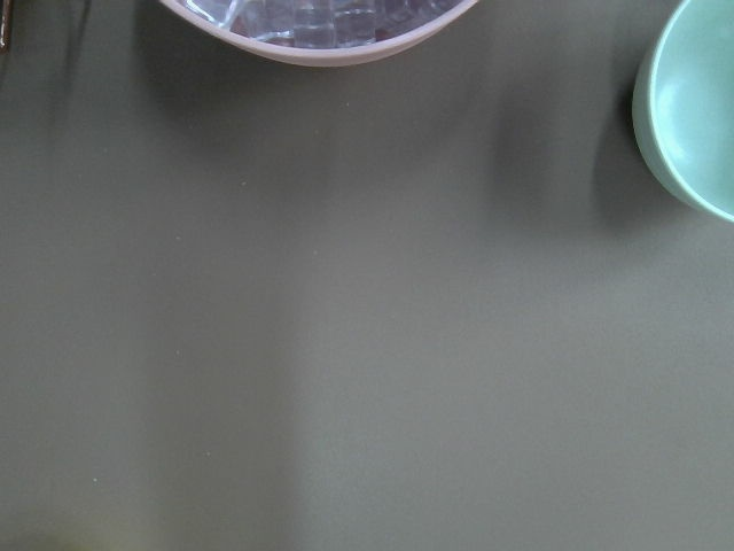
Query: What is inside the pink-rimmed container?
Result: Clear, shiny block-like pieces are visible inside the pink rim.
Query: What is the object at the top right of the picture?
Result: It looks like a pale mint-green bowl or cup, partly cut off by the edge.
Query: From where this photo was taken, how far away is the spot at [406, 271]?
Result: 31.8 centimetres
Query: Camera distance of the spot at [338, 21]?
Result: 28.9 centimetres
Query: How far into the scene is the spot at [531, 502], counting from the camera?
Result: 33.2 centimetres
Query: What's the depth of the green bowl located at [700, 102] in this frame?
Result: 30.5 centimetres
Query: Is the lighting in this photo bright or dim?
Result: The lighting is fairly dim, with soft shadows across the grey surface.
